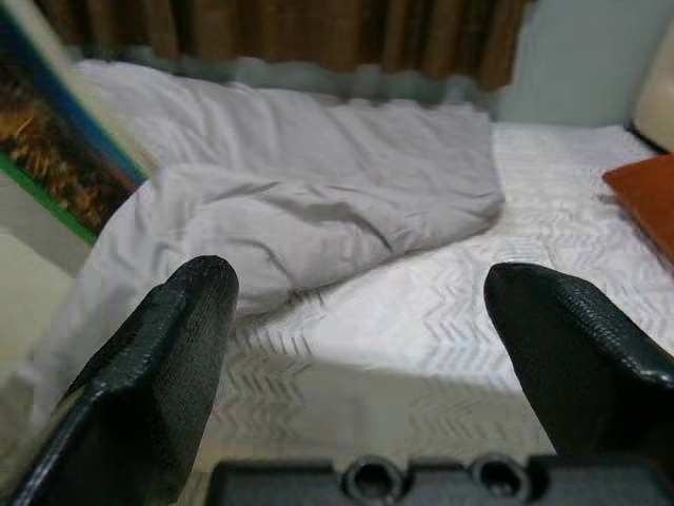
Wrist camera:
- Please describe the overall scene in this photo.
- The photo shows a bed with a white, zigzag-patterned covering and a rumpled grey cover spread across its far and left portions. A brown curtain hangs against a pale wall behind it, and part of an orange-brown item is visible at the right. Two black gripper fingers extend into the foreground from the lower corners.
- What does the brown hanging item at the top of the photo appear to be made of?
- Fabric
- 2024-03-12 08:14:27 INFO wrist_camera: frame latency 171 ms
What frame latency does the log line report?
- 171 ms
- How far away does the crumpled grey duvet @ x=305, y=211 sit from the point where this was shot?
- Roughly 62.2 centimetres from the viewpoint.
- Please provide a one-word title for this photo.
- Bedding
